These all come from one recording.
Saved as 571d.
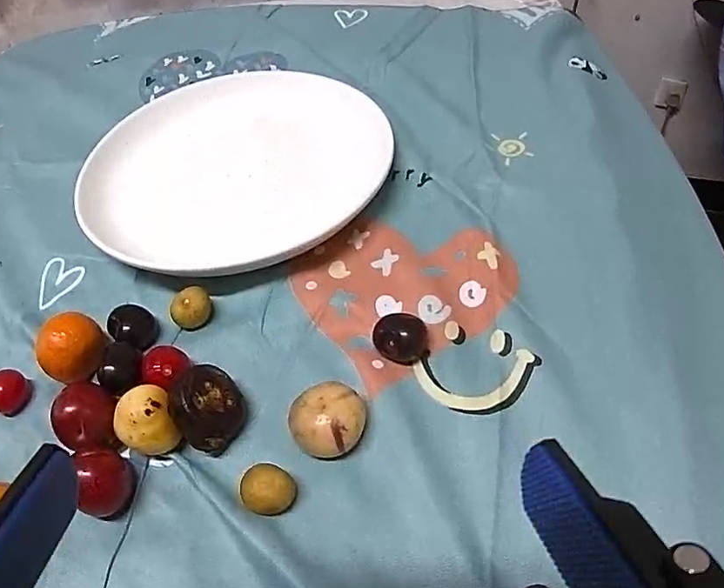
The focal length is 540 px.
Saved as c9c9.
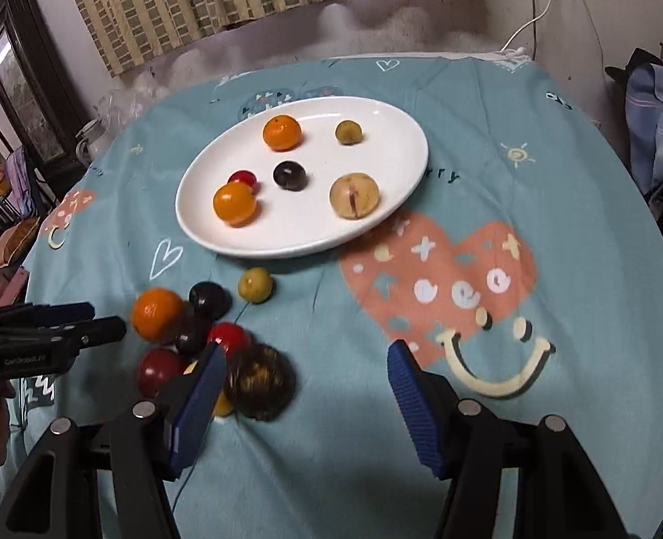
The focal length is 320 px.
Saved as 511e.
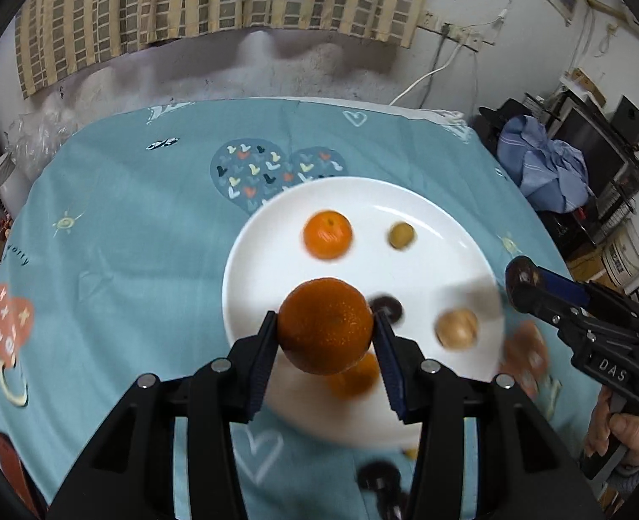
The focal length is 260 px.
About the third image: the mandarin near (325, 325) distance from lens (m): 0.10
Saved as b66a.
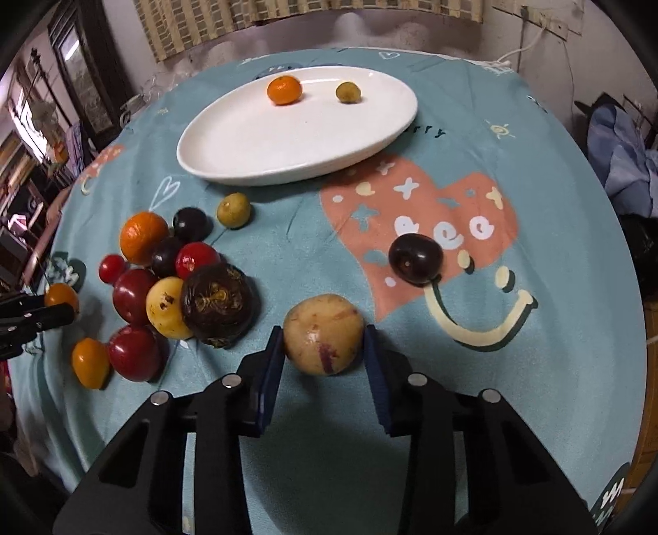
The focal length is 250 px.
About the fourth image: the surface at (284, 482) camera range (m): 0.10
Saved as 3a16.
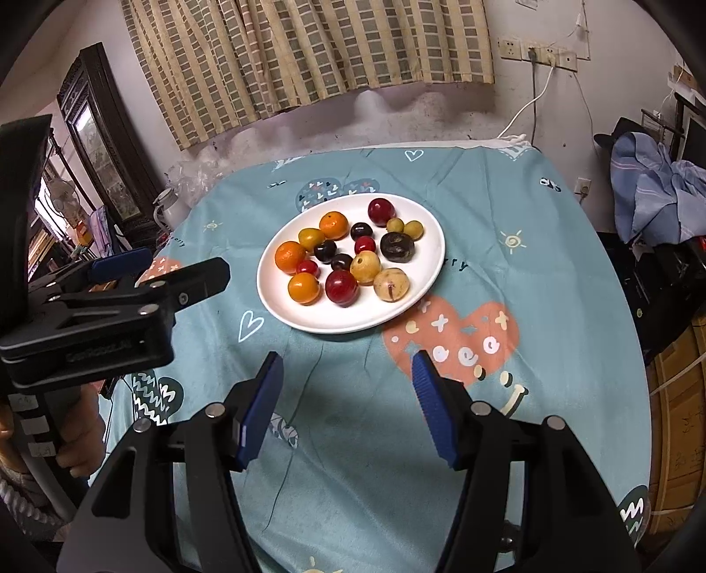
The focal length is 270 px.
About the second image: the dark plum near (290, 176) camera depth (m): 0.29
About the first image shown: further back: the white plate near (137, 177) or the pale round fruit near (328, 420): white plate
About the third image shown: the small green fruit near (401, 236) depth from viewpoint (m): 0.25
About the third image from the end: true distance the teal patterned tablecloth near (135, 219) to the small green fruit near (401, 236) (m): 0.29
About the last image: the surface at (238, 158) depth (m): 1.19
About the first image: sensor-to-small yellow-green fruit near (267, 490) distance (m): 0.25
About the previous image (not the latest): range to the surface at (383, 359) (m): 0.09
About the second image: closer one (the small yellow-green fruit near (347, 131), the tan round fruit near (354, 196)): tan round fruit
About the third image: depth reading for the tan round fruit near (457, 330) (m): 0.19
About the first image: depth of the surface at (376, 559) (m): 0.24
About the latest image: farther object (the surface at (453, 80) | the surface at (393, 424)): surface at (453, 80)
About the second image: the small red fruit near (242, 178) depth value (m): 0.29
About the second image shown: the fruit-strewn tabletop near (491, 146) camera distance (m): 0.28
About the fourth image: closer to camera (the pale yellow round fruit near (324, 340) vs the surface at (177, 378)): pale yellow round fruit near (324, 340)
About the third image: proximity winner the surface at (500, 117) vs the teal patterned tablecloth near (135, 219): teal patterned tablecloth near (135, 219)
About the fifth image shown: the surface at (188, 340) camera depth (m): 0.37
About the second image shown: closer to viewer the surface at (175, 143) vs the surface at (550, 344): surface at (550, 344)
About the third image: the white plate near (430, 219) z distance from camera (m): 0.27
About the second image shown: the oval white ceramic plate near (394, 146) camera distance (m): 0.30
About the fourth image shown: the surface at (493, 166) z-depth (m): 0.17
